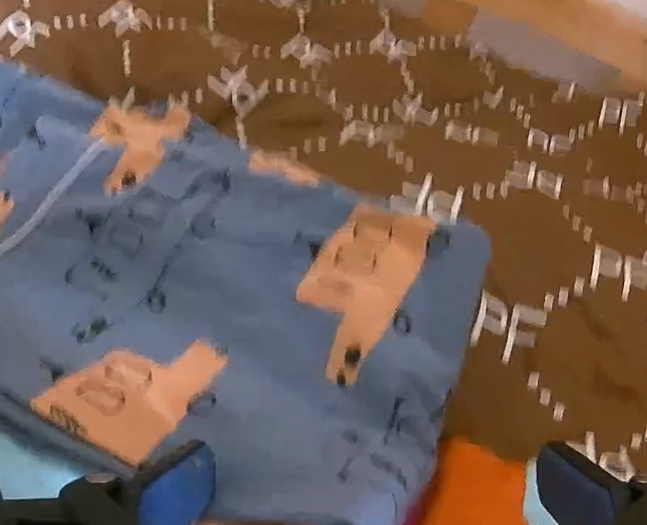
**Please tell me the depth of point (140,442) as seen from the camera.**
15.5 cm

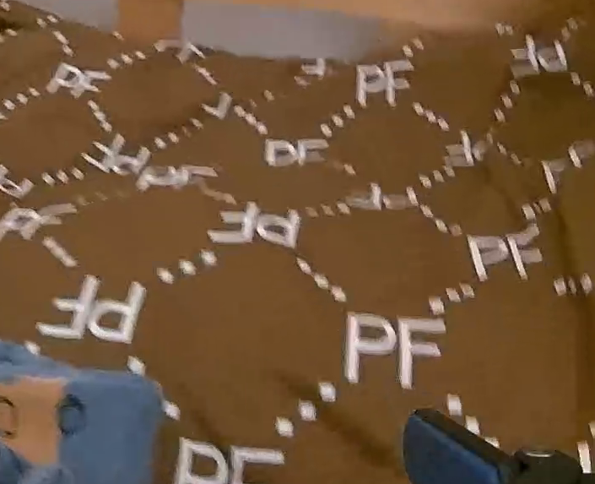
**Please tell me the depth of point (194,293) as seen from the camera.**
21.6 cm

